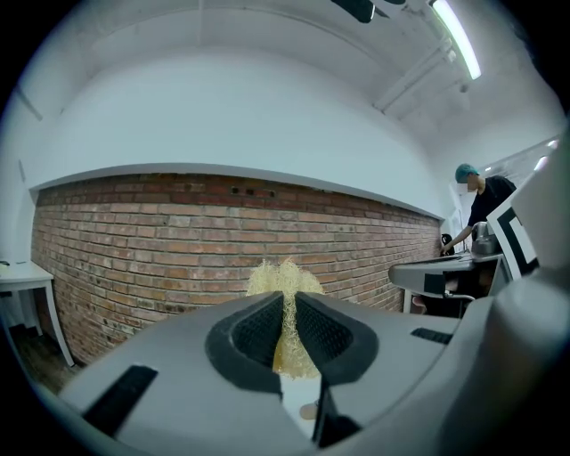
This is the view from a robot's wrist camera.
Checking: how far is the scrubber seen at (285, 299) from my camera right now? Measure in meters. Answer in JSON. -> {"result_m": 0.11}
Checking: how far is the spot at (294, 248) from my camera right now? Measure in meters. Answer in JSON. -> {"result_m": 0.70}
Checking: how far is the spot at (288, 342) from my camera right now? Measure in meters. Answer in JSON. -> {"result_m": 0.09}
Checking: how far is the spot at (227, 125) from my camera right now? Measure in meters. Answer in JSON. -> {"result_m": 0.54}
